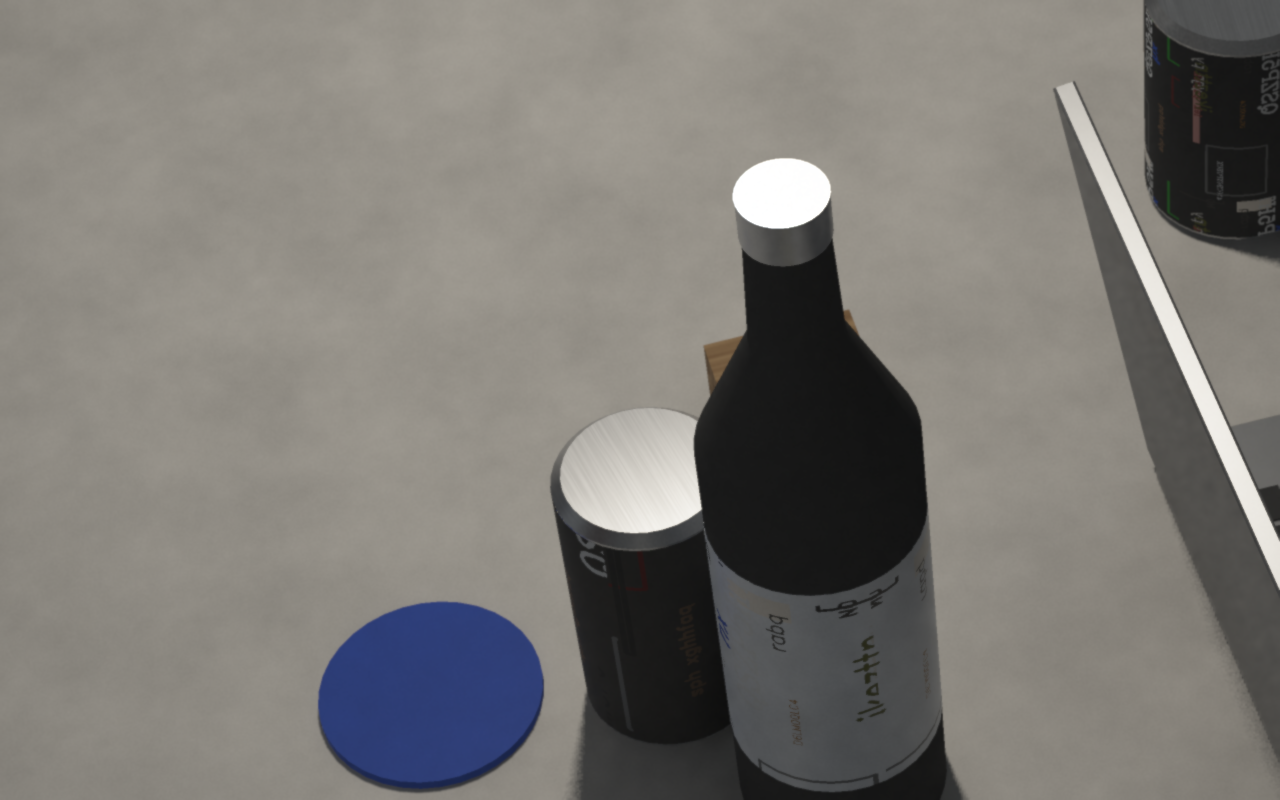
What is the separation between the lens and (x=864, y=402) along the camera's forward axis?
1.256m

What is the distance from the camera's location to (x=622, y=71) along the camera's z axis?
168.8cm

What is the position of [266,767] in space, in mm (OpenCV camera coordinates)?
(-139, 137, 1456)

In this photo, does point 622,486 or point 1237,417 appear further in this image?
point 1237,417

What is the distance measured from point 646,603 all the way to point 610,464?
5.1cm

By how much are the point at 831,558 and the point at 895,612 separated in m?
0.046

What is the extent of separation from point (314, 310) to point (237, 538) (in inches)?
4.84

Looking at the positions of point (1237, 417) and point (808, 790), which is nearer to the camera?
point (808, 790)

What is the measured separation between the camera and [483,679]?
146.8 cm

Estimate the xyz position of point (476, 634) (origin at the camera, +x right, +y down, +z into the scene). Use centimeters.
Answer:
(-6.2, 8.9, 148.3)

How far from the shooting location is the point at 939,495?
1.511 meters

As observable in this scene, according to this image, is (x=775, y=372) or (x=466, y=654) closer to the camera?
(x=775, y=372)

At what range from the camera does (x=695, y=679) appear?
1.412m

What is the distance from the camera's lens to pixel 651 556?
53.43 inches

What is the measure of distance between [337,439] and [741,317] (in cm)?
17.1

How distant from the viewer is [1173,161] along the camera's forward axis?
156.4 centimetres

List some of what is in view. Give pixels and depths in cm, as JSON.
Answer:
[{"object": "can", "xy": [641, 576], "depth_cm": 136.5}]

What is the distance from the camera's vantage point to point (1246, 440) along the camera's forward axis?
1498mm
